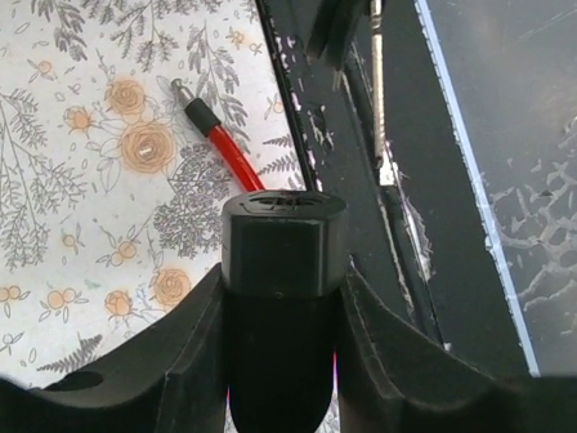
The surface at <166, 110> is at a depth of 0.419 metres.
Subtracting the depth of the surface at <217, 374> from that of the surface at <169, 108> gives 0.315 metres.
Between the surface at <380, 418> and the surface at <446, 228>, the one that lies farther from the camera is the surface at <446, 228>.
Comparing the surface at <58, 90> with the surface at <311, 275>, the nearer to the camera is the surface at <311, 275>.
